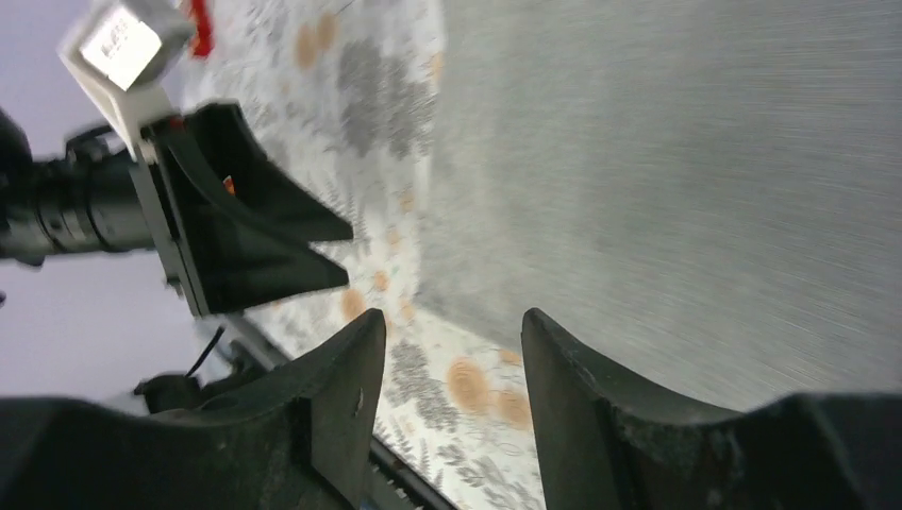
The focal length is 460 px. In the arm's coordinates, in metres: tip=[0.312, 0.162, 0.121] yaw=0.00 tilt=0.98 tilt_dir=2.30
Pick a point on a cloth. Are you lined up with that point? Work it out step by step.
Cloth: pixel (665, 202)
Going straight down, the gripper lands at: (619, 262)
Gap right in the picture ≈ 0.020 m
Gap up in the picture ≈ 0.030 m
Picture right, in the arm's axes = (cos(yaw), sin(yaw)) = (cos(0.00), sin(0.00)) = (1.000, 0.000)
Picture up, in the arm's axes = (-sin(yaw), cos(yaw)) = (0.000, 1.000)
Move = gap right * picture right + gap up * picture up = 0.020 * (1.000, 0.000) + 0.030 * (0.000, 1.000) = (0.020, 0.030) m
New position = tip + move = (0.312, 0.162) + (0.020, 0.030) = (0.332, 0.192) m
Distance to move = sqrt(0.020^2 + 0.030^2) = 0.036 m
Lined up (within 0.02 m)? 0.036 >= 0.02, so no
